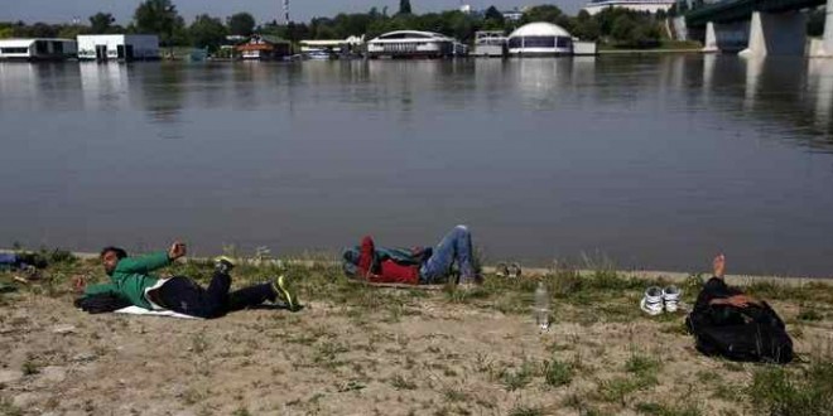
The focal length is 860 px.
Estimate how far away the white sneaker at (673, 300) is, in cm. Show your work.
Edges: (672, 285), (672, 312)
True size parallel to the image plane ≈ 26.2 cm
Size in the image = 312 − 285 = 27 px
Distance from the camera = focal length × true size ÷ size in the image = 860 × 26.2 ÷ 27 = 834.5 cm
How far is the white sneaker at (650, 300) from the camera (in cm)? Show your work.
Edges: (652, 286), (652, 315)
True size parallel to the image plane ≈ 28.5 cm
Size in the image = 315 − 286 = 29 px
Distance from the camera = focal length × true size ÷ size in the image = 860 × 28.5 ÷ 29 = 845.2 cm
